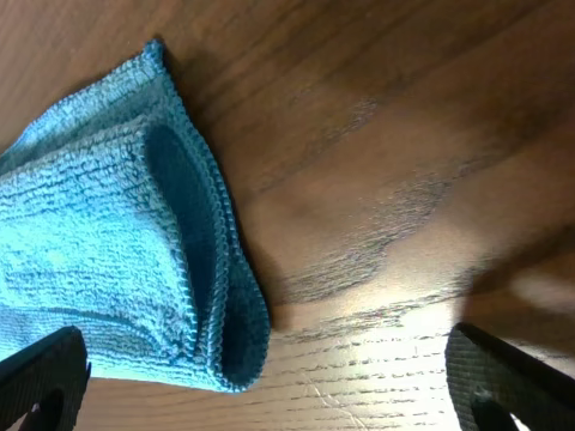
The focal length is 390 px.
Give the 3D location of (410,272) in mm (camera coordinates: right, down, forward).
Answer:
(32, 15, 105)

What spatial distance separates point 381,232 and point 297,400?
7.2 centimetres

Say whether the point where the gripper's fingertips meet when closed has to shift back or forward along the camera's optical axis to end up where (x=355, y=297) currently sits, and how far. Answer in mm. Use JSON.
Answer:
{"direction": "forward", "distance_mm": 20}

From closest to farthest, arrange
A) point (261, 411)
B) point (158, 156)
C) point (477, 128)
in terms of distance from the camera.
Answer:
point (477, 128) < point (158, 156) < point (261, 411)

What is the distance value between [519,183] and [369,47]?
0.046 metres

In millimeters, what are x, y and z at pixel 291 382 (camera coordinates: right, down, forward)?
(1, 59, 137)

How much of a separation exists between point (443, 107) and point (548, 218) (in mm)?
33

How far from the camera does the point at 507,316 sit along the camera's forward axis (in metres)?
0.097

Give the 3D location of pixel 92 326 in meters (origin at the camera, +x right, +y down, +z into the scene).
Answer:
(-0.081, 0.046, 0.157)

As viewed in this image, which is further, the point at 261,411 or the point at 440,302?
the point at 261,411

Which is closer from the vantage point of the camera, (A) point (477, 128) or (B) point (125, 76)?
(A) point (477, 128)

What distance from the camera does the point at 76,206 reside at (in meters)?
0.124

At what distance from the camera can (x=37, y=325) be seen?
0.184 metres

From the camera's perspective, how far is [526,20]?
7.9 cm

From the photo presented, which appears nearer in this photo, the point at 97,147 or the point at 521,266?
the point at 521,266

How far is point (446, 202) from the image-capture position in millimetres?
96

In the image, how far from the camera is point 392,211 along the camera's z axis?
102 mm

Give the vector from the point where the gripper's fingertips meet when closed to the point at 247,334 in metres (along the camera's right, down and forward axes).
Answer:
(-0.006, 0.005, 0.033)

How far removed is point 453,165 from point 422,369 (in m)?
0.058

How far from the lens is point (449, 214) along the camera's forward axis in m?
0.096

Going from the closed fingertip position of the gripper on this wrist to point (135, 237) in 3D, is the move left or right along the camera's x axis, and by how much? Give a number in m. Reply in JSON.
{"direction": "left", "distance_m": 0.042}

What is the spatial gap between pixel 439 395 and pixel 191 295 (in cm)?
7.6

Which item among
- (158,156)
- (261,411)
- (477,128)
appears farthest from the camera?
(261,411)

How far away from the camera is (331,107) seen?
0.335ft

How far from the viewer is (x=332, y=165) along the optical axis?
10.7 cm

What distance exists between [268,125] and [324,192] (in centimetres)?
2.5

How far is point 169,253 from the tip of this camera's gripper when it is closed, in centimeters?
4.3
